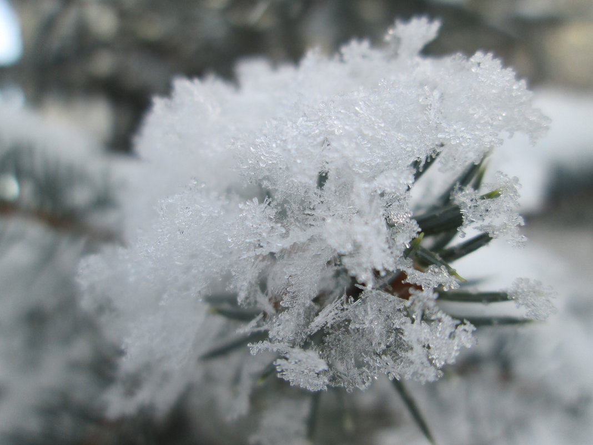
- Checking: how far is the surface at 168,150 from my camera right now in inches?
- 3.0 in.
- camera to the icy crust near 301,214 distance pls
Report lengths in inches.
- 2.3 in.
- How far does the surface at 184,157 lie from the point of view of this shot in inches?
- 2.9 in.
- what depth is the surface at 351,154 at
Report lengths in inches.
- 2.2 in.
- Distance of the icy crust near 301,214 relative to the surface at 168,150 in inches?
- 1.2 in.
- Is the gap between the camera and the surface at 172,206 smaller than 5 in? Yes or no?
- Yes.
